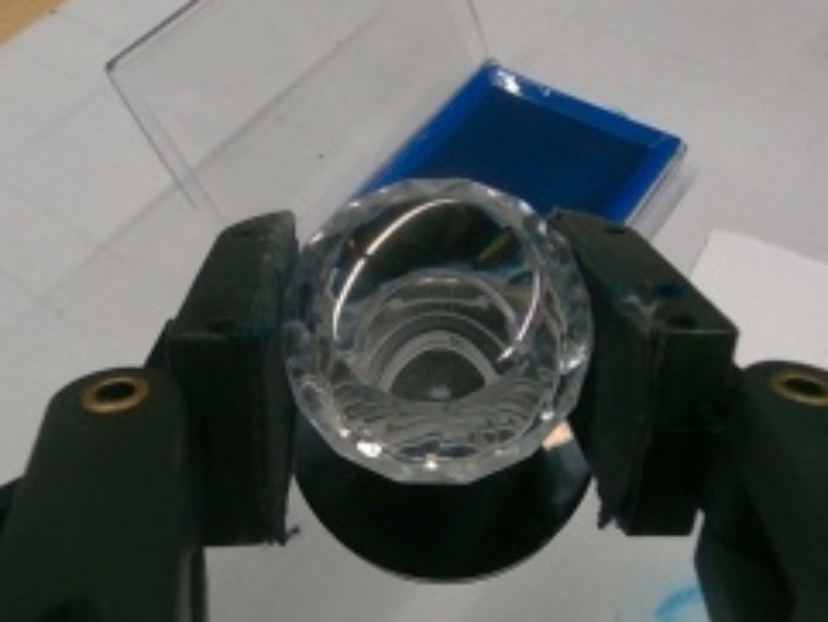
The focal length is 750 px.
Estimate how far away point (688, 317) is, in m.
0.083
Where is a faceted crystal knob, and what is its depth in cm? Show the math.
Location: (438, 314)
Edge pixels: (438, 180), (438, 482)
Span in the image = 482 - 180 = 302 px
True span ~ 4.1 cm
Depth = focal length * true span / span in the image = 750 * 4.1 / 302 = 10.2 cm
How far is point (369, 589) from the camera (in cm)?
20.5
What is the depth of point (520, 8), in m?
0.344
